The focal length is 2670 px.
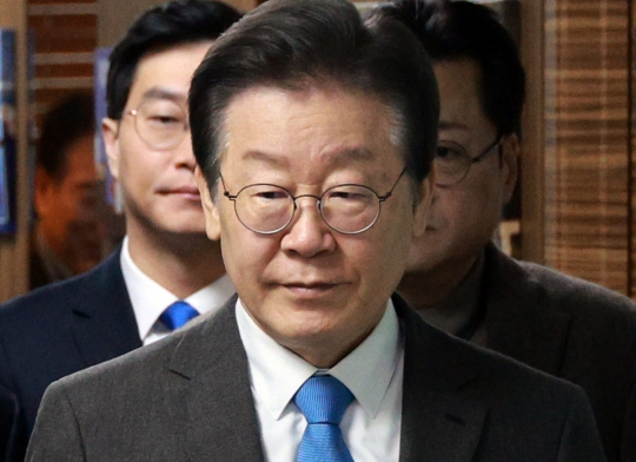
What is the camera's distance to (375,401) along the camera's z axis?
3.87 metres

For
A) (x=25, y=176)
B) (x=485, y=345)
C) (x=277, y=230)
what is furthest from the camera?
(x=25, y=176)

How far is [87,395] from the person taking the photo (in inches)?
148

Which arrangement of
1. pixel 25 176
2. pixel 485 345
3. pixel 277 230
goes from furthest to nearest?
pixel 25 176, pixel 485 345, pixel 277 230

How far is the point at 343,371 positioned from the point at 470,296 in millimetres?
1396

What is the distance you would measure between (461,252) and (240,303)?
1284 millimetres

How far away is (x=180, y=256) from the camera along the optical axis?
5.89 m

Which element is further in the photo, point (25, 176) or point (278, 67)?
point (25, 176)

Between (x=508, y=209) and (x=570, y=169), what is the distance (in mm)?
223

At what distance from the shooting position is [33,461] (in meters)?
3.67

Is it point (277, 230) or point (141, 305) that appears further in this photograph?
point (141, 305)

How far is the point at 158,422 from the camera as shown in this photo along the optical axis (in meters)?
3.74

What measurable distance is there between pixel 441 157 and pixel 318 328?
150 cm

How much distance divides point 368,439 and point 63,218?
5.68 m

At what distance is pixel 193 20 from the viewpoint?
6.09 meters

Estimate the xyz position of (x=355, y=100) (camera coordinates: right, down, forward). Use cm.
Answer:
(5, -18, 369)

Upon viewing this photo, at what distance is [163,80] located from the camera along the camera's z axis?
5995 millimetres

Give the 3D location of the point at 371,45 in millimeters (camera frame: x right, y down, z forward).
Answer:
(77, -265, 3818)

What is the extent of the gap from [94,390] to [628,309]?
5.85 ft

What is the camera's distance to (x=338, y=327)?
145 inches

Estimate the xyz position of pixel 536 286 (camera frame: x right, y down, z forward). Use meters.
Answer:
(0.43, 0.11, 5.26)

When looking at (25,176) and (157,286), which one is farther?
(25,176)

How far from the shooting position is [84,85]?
9.44 metres
